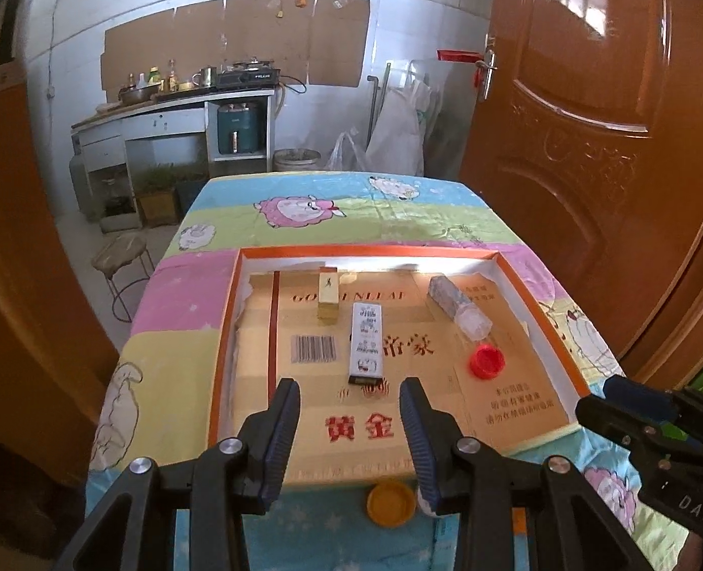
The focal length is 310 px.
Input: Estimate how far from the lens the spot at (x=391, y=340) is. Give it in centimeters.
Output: 26.2 cm.
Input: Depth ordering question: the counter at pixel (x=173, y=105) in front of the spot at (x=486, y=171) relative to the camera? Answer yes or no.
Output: No.
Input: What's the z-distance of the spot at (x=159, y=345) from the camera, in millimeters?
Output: 235 mm.
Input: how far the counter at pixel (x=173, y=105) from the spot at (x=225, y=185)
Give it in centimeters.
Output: 116.1 cm.
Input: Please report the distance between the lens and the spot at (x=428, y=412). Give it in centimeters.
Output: 9.4 cm.
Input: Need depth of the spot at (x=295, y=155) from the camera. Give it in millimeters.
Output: 1791 mm.
